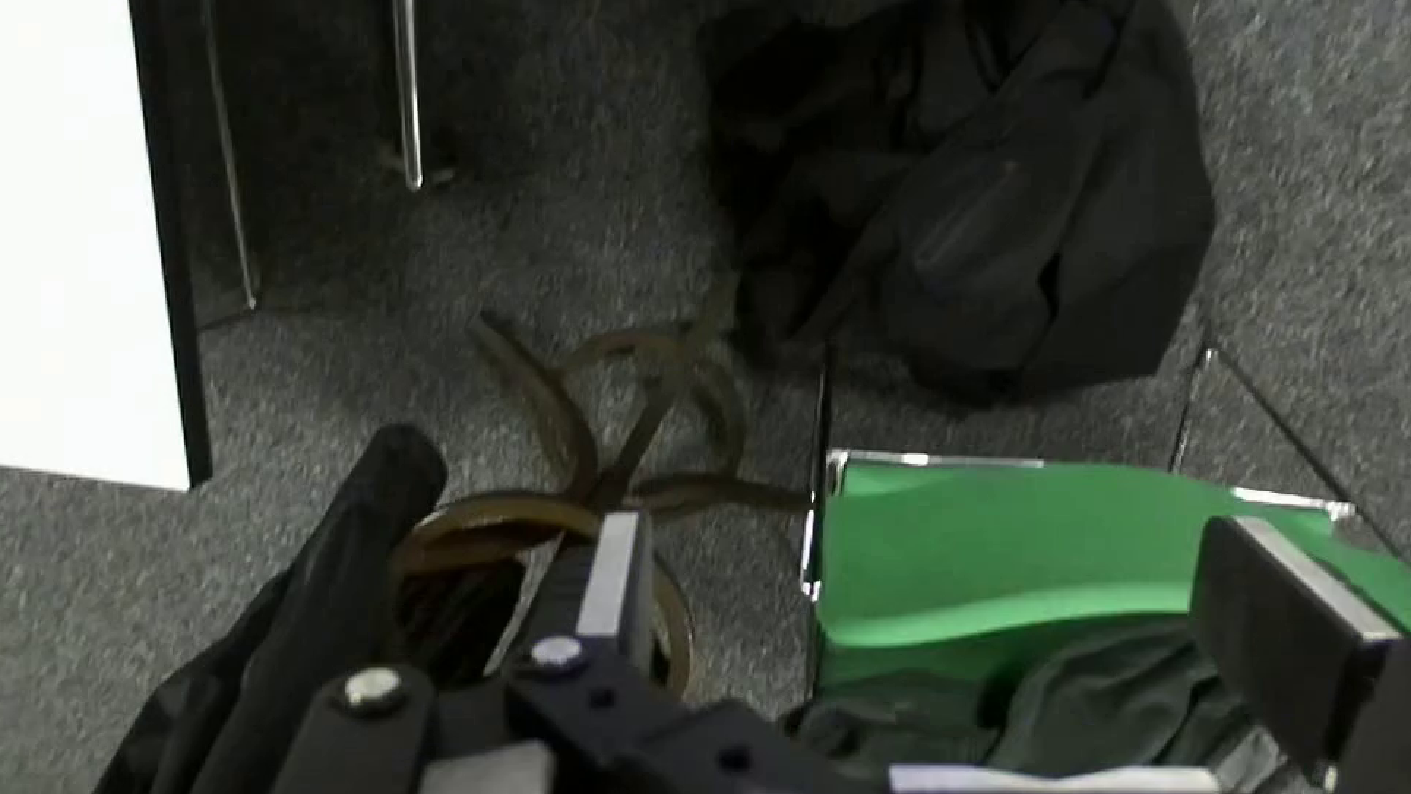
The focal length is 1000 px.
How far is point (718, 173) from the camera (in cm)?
124.7
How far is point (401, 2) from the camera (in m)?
1.086
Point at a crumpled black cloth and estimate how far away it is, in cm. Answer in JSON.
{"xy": [977, 183], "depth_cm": 105.6}
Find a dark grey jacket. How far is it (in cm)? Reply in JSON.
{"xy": [1109, 689], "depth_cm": 100.4}
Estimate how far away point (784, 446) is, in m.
1.372
